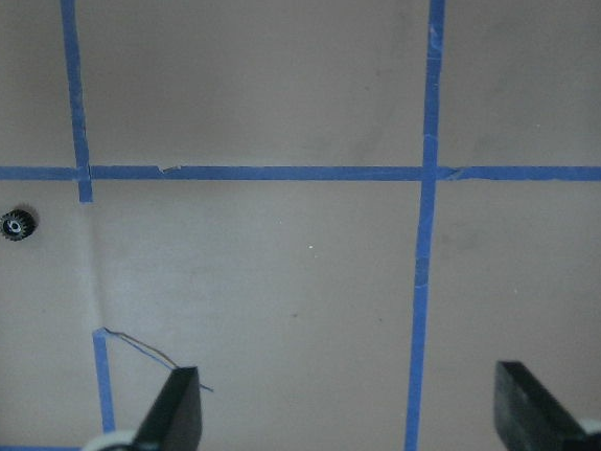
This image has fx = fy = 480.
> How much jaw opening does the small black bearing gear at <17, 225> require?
roughly 1.0 inches
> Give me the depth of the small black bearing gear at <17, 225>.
roughly 13.9 inches
